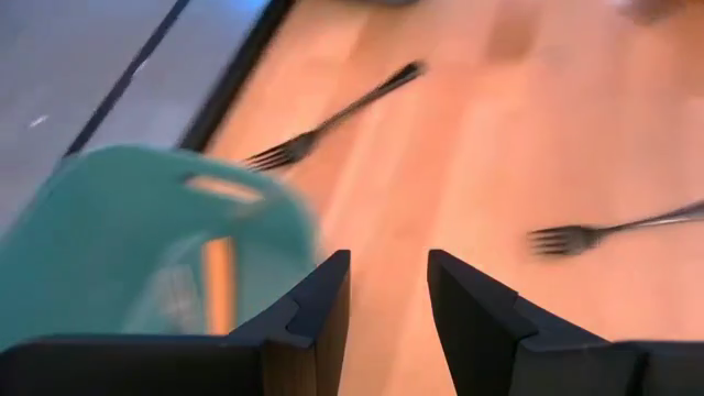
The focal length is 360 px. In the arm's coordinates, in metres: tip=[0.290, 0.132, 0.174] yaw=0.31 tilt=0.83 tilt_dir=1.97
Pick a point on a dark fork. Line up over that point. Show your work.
Dark fork: at (282, 155)
Going straight down, the gripper lands at: (393, 337)
Gap right in the image: about -0.100 m
Gap up in the image: about 0.167 m
Image right, in the arm's axes = (cos(yaw), sin(yaw)) = (cos(0.31), sin(0.31)) = (0.952, 0.305)
Image up, in the arm's axes = (-sin(yaw), cos(yaw)) = (-0.305, 0.952)
Move = gap right * image right + gap up * image up = -0.100 * (0.952, 0.305) + 0.167 * (-0.305, 0.952) = (-0.146, 0.128) m
New position = tip + move = (0.290, 0.132) + (-0.146, 0.128) = (0.144, 0.260) m
Length of the move = sqrt((-0.146)^2 + 0.128^2) = 0.194 m
Lined up before moving (within 0.02 m)? 0.194 >= 0.02, so no
